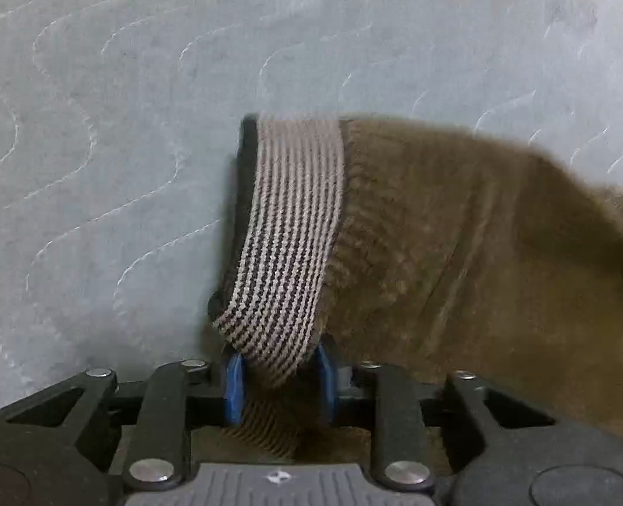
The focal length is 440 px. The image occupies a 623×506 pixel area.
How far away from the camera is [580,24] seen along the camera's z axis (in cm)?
37.4

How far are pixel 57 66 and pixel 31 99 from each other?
1.08 inches

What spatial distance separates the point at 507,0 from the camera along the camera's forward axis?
13.53 inches

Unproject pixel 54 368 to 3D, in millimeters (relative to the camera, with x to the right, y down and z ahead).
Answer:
(-130, 60, 188)

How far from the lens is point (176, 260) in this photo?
0.217 m

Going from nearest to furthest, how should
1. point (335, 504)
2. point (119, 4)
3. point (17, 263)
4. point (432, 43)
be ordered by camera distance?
point (335, 504), point (17, 263), point (119, 4), point (432, 43)

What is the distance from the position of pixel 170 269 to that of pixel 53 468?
0.542 ft

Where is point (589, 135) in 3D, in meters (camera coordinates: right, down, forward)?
(0.251, -0.103, 0.324)

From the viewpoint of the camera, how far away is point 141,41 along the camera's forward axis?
240 mm

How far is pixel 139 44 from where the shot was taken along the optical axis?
23.9 cm

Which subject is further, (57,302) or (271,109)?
(271,109)

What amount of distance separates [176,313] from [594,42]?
0.500 metres

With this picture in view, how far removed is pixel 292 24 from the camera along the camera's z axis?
0.271 meters

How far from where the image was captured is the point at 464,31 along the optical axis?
0.312 m

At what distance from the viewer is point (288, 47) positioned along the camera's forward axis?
265 millimetres

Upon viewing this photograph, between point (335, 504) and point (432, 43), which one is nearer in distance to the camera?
point (335, 504)

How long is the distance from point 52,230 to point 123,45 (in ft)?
0.417
